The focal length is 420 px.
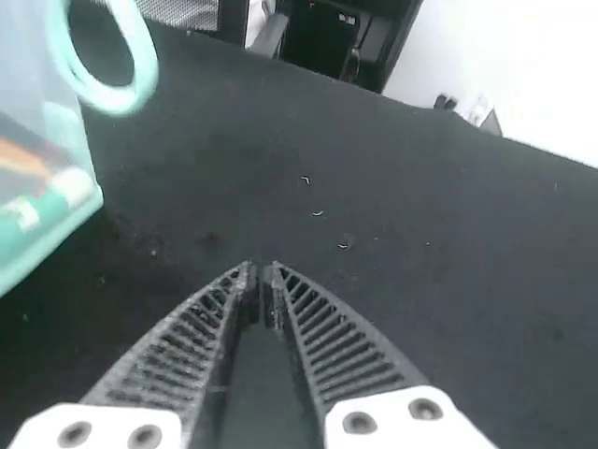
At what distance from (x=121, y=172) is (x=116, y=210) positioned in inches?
1.36

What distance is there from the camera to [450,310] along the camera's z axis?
26.6 cm

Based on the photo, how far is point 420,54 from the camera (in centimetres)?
166.1

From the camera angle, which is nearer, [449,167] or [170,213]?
[170,213]

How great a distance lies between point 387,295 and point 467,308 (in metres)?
0.054

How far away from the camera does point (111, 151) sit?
29.8 centimetres

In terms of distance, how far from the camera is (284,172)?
12.68 inches

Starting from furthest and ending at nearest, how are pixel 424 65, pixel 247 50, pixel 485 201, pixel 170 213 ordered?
pixel 424 65 → pixel 247 50 → pixel 485 201 → pixel 170 213

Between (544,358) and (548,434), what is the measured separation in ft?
0.154

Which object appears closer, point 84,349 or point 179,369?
point 179,369

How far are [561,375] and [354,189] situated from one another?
0.177m

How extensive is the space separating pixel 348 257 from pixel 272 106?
0.570 feet

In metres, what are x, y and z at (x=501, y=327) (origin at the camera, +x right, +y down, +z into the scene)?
(0.129, 0.068, 0.265)

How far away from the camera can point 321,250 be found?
0.277 meters

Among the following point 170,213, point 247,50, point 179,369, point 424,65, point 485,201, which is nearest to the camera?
point 179,369

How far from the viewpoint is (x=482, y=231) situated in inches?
12.79

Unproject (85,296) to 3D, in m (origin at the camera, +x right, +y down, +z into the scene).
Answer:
(-0.108, 0.040, 0.220)

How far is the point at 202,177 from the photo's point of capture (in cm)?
30.0

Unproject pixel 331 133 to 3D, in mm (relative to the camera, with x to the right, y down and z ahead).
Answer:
(33, -75, 373)

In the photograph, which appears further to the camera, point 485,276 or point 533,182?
point 533,182

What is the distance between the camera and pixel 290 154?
0.339 metres

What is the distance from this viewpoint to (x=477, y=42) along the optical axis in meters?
1.446

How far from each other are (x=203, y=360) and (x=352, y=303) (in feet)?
0.549
